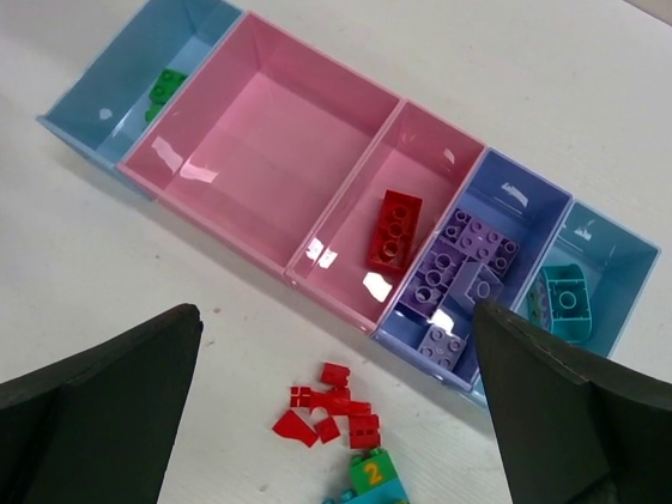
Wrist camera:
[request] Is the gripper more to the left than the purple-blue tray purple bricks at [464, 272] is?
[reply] Yep.
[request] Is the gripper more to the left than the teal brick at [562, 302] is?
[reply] Yep.
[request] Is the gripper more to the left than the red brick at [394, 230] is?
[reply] Yep.
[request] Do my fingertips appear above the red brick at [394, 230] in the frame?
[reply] Nope.
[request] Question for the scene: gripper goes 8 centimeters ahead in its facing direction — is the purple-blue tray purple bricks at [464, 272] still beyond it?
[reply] Yep.
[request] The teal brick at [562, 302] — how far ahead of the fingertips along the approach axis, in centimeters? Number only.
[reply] 12.6
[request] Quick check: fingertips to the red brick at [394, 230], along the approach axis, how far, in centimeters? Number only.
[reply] 18.8
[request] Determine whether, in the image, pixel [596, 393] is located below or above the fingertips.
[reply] Below.
